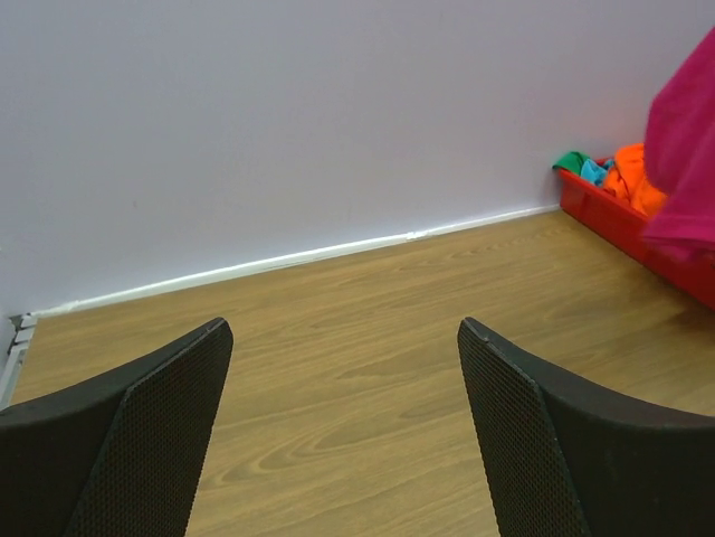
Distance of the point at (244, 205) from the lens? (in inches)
~25.2 inches.

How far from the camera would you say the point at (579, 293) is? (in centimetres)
~62.6 centimetres.

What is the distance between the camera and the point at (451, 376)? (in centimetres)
~51.2 centimetres.

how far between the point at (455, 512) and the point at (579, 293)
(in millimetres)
~378 millimetres.

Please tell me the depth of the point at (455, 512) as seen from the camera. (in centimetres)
~39.0 centimetres.

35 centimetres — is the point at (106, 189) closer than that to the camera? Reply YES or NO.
NO.

